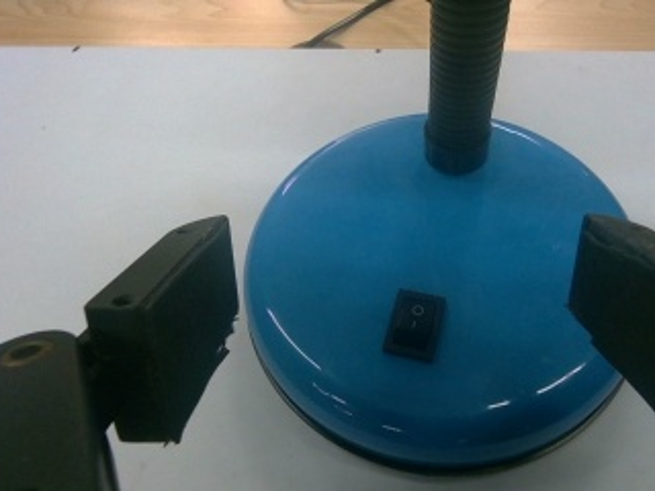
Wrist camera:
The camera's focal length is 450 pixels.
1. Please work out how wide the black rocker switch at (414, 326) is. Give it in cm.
1.5 cm
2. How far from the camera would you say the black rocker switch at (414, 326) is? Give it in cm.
13.4 cm
